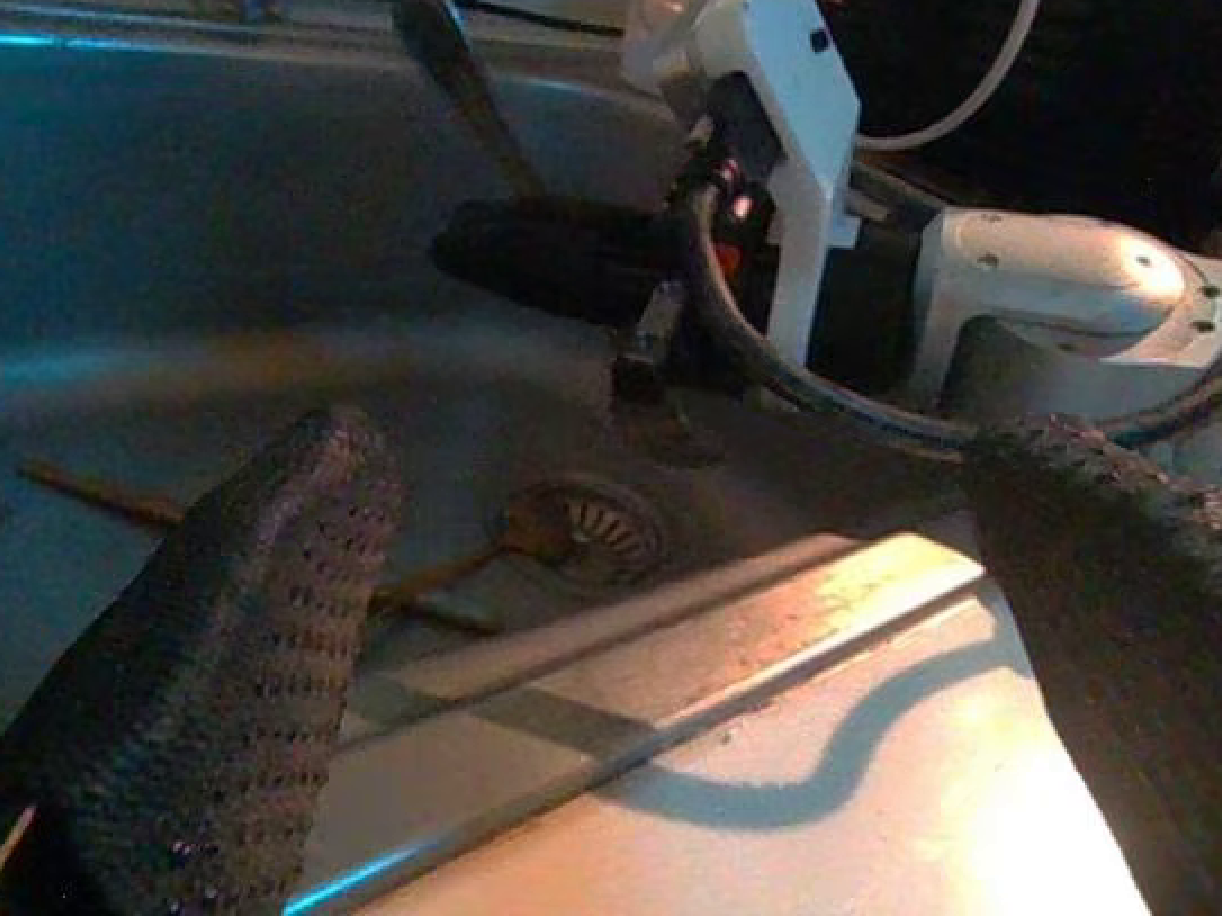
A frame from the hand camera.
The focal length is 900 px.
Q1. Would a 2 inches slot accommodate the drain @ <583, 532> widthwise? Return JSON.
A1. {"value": false}

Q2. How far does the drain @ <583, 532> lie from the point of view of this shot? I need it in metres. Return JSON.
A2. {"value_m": 0.478}

